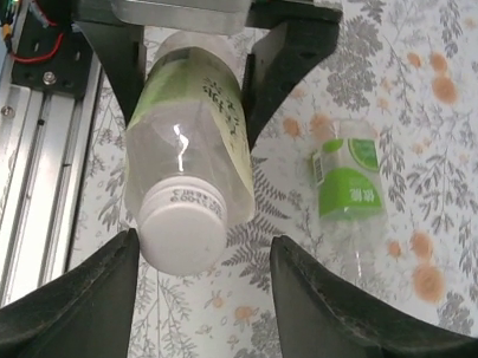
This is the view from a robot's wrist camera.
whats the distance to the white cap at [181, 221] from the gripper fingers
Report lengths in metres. The white cap at [181, 221] lies roughly 0.010 m from the fingertips.
